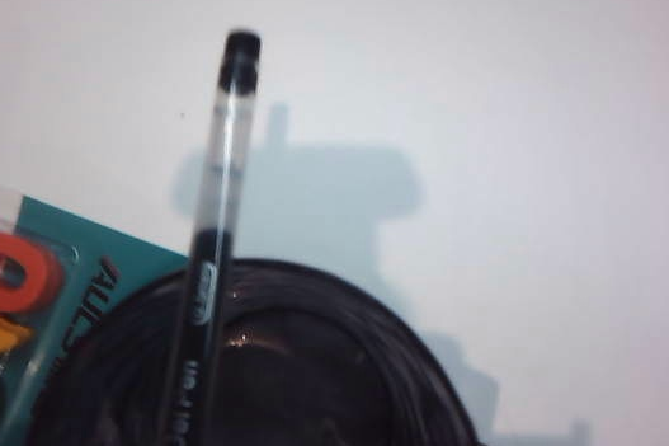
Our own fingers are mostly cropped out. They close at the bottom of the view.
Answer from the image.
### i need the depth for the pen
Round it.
9cm from the camera.

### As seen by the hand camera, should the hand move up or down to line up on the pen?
Up, in its own frame.

